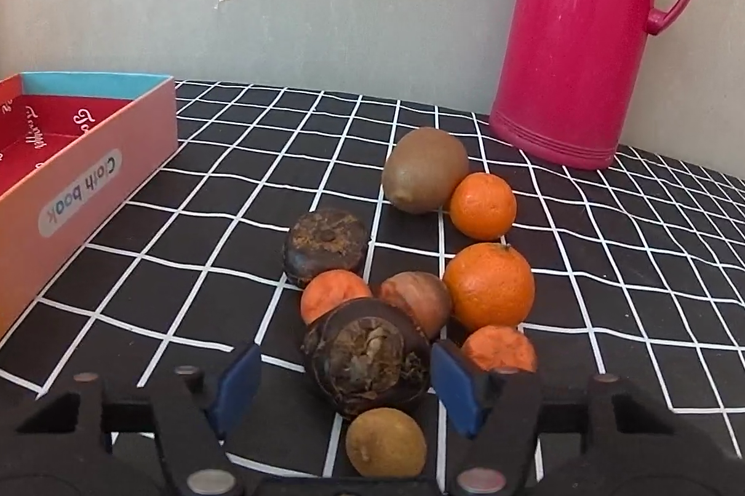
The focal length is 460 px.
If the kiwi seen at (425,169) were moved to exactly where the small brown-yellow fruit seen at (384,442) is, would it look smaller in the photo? No
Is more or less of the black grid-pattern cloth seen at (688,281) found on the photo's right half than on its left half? More
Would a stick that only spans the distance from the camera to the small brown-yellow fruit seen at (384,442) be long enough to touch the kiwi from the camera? No
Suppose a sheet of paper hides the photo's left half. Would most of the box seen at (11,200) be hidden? Yes
